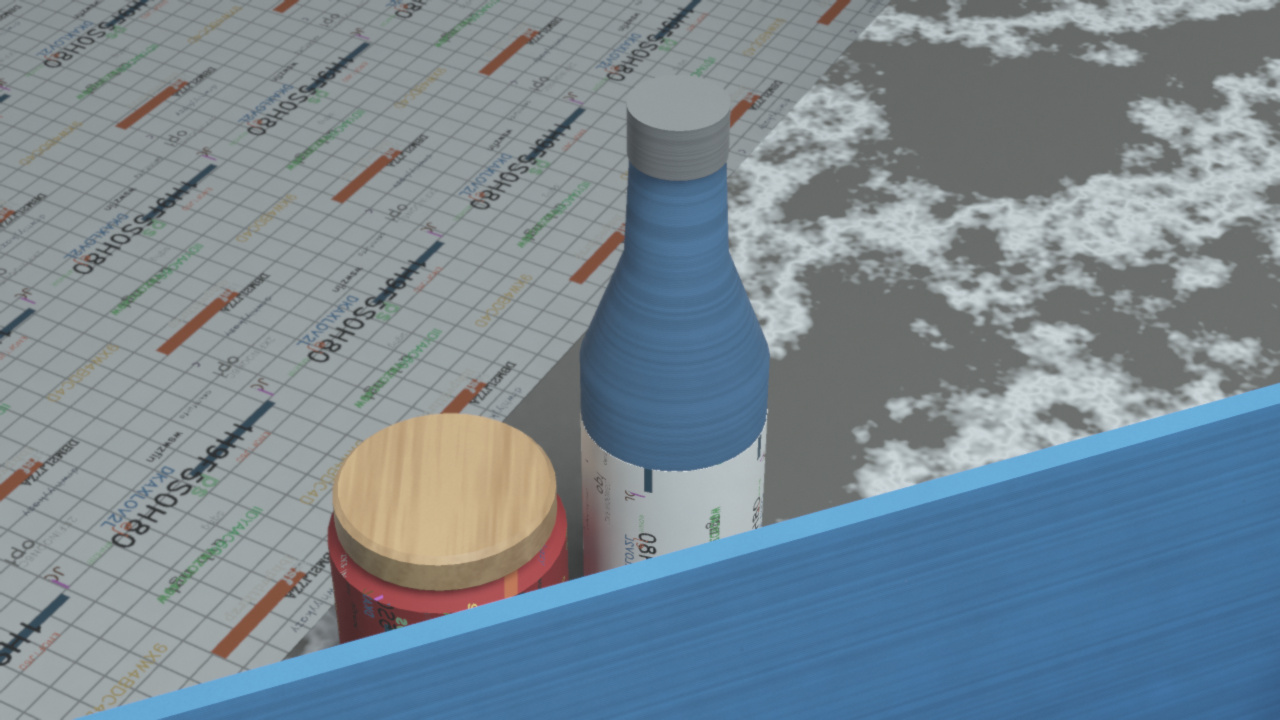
<question>I want to know how far the point at <825, 109> is from the camera.</question>
<answer>1.049 meters</answer>
<question>How far is it from the point at <613, 232> over to the bottle located at <672, 348>?</question>
<answer>1.731 meters</answer>
<question>I want to know how far the bottle located at <672, 348> is from the camera.</question>
<answer>0.653 meters</answer>
<question>What's the distance from my viewpoint to the point at <709, 435>?</question>
<answer>0.667 meters</answer>
<question>Tell me the distance from the viewpoint to the point at <374, 415>.</question>
<answer>2.137 meters</answer>
<question>distance the point at <1049, 419> and the point at <709, 435></question>
<answer>0.248 meters</answer>
